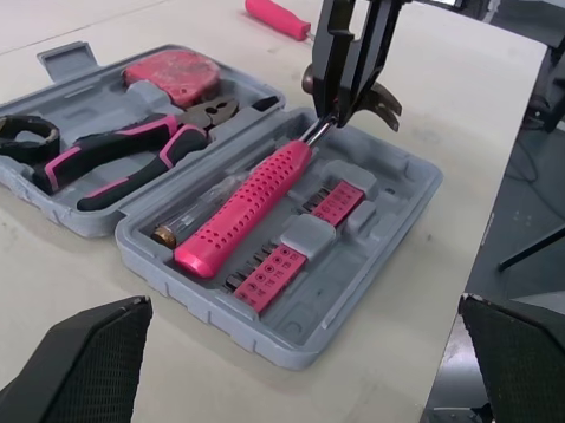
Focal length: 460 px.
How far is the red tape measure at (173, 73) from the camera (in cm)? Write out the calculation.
True size ≈ 6.2 cm
Edges: (140, 60), (215, 91)
Apparent size = √((215 − 140)² + (91 − 60)²) = 81 px
Depth = focal length × true size ÷ apparent size = 460 × 6.2 ÷ 81 = 35.2 cm
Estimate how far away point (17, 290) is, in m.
0.21
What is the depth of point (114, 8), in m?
0.47
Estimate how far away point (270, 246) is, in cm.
24.1
